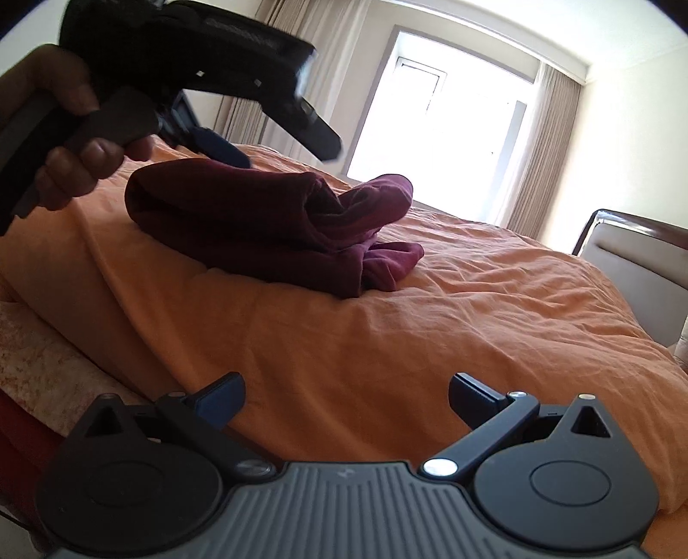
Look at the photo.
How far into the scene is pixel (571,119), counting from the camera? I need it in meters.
2.08 meters
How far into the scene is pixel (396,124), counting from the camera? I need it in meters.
3.04 meters
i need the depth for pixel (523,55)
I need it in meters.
2.03 meters
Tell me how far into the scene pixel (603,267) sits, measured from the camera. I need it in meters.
1.24 meters
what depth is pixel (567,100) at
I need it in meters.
2.02 meters
